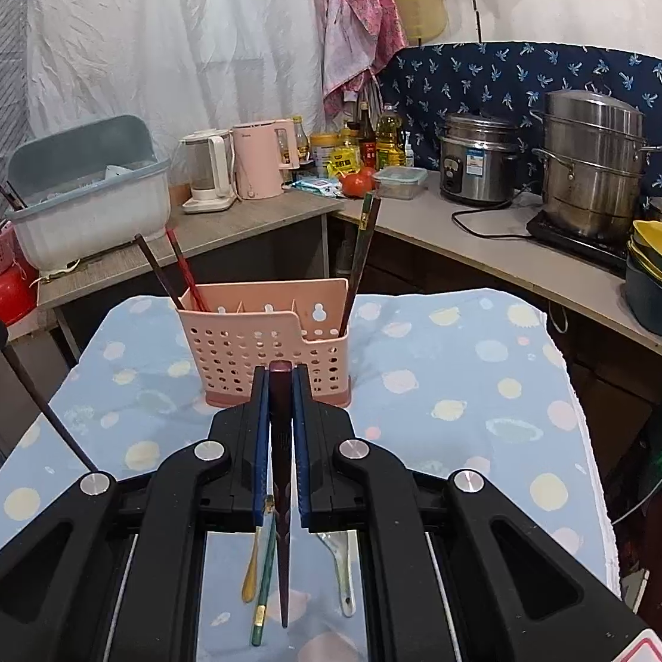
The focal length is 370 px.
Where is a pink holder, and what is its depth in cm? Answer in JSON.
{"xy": [257, 324], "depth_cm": 38.0}
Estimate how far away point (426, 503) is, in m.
0.061
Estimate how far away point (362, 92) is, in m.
1.331
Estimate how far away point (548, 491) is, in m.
0.262
